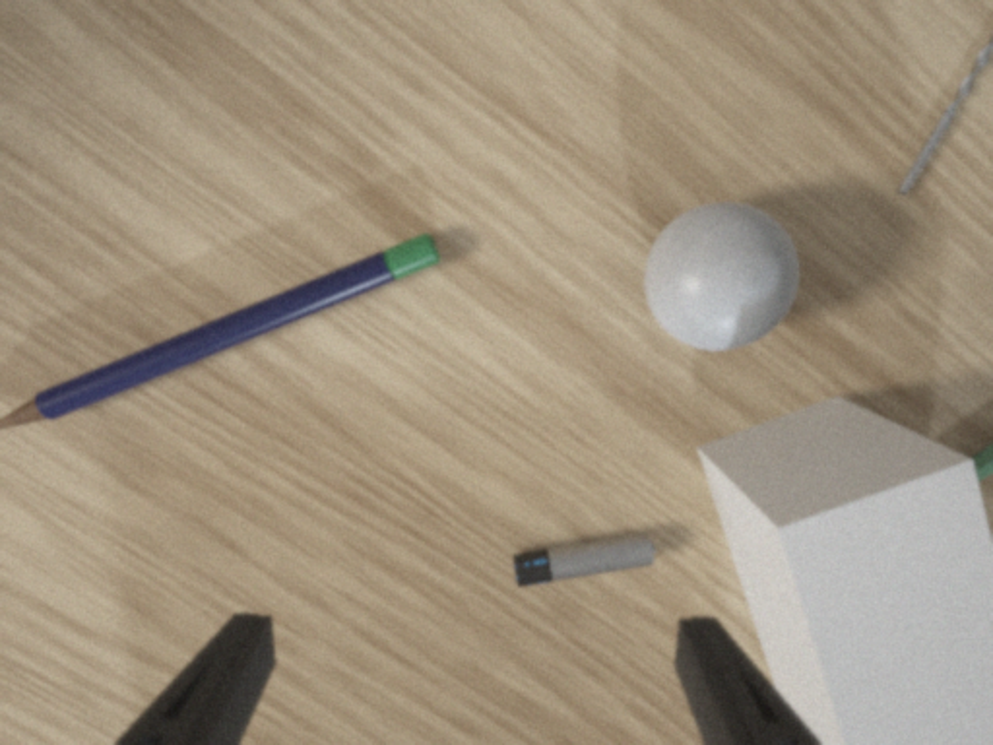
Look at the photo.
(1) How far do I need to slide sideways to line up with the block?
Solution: Right: 3.6 inches
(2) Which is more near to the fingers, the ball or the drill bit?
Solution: The ball
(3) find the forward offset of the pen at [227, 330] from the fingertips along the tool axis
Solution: About 4.0 inches
